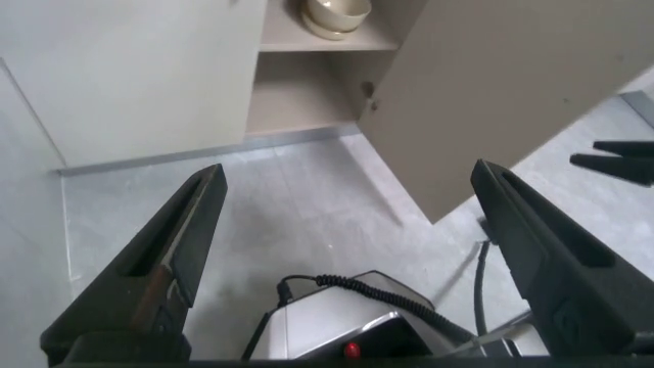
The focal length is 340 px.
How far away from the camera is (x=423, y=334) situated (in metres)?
0.64

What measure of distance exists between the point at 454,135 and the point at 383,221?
372 mm

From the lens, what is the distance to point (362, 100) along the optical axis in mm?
1015

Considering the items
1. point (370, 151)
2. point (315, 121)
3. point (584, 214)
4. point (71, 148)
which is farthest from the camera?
point (584, 214)

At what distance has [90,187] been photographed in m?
0.80

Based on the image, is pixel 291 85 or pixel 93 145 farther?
pixel 291 85

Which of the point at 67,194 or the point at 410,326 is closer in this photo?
the point at 410,326

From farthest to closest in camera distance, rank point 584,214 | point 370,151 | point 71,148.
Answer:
point 584,214 > point 370,151 > point 71,148

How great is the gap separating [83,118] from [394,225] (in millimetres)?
841

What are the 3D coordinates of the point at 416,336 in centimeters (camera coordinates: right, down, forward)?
(17.1, 28.4, 63.5)

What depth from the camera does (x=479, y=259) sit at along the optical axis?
1089 mm

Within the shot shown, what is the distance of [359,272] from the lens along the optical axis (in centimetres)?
93.2

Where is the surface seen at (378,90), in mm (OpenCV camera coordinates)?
(146, -277, 947)

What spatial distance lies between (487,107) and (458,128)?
0.277 feet

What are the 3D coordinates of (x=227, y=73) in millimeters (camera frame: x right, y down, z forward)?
(-200, -230, 667)

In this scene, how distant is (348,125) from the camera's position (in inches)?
41.03

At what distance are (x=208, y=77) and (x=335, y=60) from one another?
1.751ft

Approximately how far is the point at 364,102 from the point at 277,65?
0.958 ft

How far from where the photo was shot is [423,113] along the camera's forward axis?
2.754 feet

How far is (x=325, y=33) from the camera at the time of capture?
72.4 cm

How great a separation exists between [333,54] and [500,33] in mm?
565

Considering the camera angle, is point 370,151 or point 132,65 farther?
point 370,151

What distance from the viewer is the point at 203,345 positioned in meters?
0.75
